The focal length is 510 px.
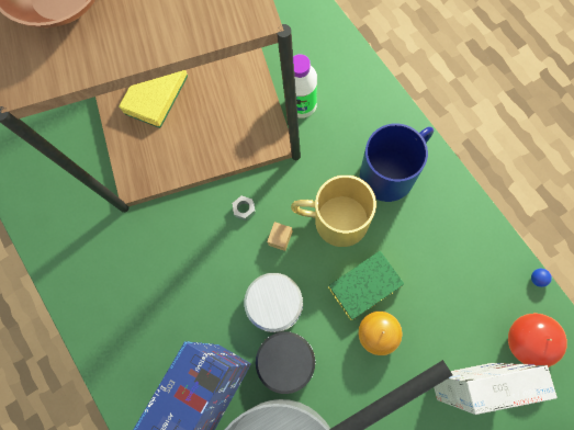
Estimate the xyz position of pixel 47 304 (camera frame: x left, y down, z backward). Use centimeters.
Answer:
(36.8, 13.8, -79.4)

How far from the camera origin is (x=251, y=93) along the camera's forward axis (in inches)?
33.49

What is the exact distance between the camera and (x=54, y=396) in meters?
1.672

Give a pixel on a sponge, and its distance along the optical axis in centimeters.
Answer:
(153, 99), 82.6 centimeters

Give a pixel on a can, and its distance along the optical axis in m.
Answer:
[284,362], 0.718 m

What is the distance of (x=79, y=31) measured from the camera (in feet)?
1.726

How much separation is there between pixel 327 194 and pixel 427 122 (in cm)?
21.7

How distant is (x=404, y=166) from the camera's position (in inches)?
32.19

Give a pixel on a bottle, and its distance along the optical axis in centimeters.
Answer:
(305,86), 76.3 centimeters

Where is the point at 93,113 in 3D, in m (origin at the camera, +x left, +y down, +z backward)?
(0.325, -0.171, -0.876)

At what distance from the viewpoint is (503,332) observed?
74.6cm

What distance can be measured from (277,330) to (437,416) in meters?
0.258

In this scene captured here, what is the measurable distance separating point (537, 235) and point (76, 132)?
4.881ft

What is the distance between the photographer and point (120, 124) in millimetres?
849

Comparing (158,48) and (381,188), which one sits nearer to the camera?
(158,48)

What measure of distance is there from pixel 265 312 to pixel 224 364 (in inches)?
7.33

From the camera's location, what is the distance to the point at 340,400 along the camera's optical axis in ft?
2.407

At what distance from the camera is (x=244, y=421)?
730 mm
